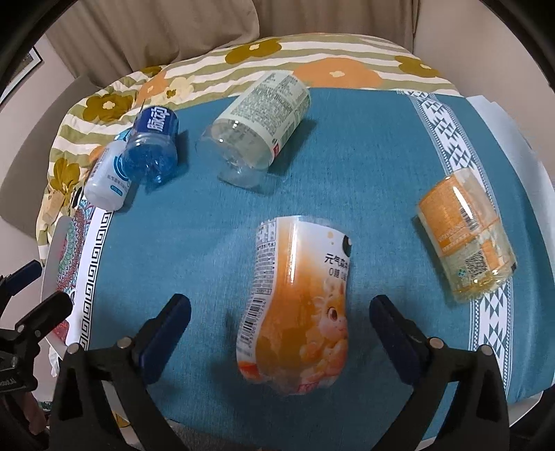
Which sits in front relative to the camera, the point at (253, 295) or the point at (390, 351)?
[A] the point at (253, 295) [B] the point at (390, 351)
[B]
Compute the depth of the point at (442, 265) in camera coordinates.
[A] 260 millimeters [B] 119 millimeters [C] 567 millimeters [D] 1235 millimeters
[B]
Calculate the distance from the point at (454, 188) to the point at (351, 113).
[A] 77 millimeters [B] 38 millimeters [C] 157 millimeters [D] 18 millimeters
[C]
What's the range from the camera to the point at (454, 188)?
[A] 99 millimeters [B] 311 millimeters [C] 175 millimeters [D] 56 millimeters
[A]
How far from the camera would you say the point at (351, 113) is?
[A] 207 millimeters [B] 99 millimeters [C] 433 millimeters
[A]
